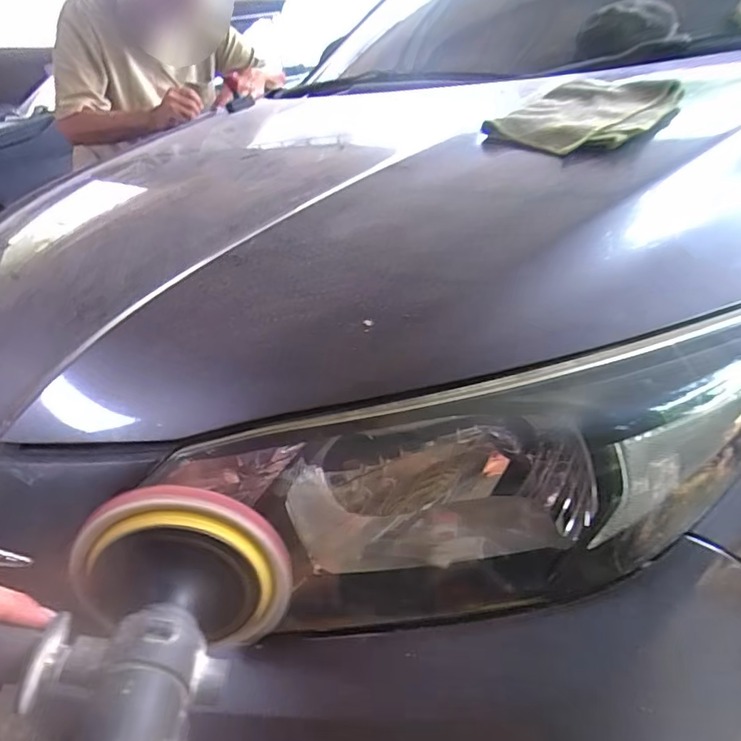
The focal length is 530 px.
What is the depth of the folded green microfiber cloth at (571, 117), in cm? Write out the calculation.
Edge pixels: (480, 129), (680, 103)
True size ≈ 20.8 cm
Size in pixels = √((680 − 480)² + (129 − 103)²) = 202 px
Depth = focal length × true size / size in pixels = 530 × 20.8 / 202 = 54.6 cm
